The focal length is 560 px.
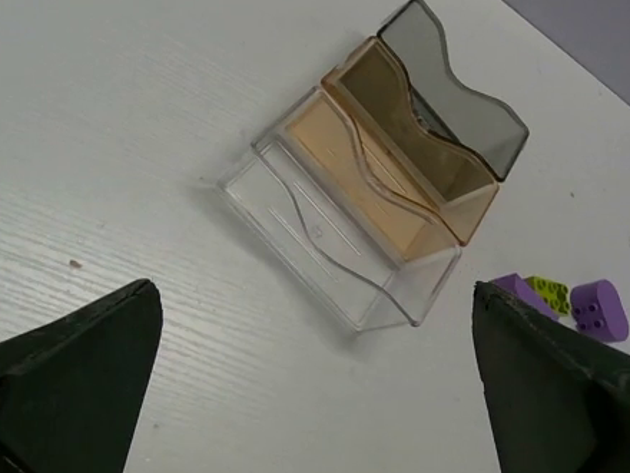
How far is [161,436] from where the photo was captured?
1.072 ft

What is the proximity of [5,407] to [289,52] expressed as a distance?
0.423 m

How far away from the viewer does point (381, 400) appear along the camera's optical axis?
0.412 meters

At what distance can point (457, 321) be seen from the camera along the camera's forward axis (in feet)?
1.563

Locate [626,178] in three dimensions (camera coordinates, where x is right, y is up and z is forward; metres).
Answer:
(0.404, 0.075, 0.710)

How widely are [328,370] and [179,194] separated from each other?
0.159m

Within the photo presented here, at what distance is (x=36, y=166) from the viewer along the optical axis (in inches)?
13.16

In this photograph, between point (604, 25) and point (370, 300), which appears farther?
point (604, 25)

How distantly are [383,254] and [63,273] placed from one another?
9.32 inches

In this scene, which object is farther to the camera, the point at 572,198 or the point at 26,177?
the point at 572,198

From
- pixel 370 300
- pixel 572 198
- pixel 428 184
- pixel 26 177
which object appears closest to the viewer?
pixel 26 177

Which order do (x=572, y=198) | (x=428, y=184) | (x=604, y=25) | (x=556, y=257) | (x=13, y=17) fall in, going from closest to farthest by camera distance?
(x=13, y=17) < (x=428, y=184) < (x=556, y=257) < (x=572, y=198) < (x=604, y=25)

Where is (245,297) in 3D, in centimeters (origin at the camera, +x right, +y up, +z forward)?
(-4.6, -4.1, 38.0)

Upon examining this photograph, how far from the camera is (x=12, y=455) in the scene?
8.4 cm

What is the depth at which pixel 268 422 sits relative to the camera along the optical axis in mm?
363

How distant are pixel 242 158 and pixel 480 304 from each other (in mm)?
297

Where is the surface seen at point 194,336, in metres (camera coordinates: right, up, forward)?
(-0.075, -0.062, 0.354)

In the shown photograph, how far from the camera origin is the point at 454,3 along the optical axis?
2.020 feet

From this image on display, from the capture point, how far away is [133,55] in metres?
0.389

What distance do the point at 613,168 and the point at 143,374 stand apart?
71.3cm

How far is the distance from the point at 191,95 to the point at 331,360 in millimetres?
214

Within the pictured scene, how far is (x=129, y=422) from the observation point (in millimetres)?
130
